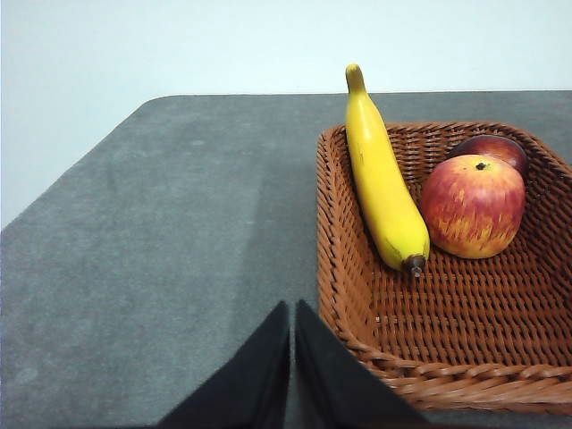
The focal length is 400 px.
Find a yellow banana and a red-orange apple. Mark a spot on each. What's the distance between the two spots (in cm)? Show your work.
Yellow banana: at (384, 189), depth ≈ 31.2 cm
Red-orange apple: at (472, 203), depth ≈ 27.5 cm
Gap in the image plane ≈ 5.2 cm
Depth gap = 31.2 − 27.5 = 3.7 cm
Total distance = √(gap in the image plane² + depth gap²) = √(5.2² + 3.7²) = 6.4 cm
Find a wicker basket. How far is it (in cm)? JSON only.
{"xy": [357, 340], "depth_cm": 18.5}
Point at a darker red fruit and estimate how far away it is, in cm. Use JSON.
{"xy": [492, 147], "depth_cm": 32.9}
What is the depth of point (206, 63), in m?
0.677
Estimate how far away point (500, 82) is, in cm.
69.1
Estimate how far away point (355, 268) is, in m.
0.261
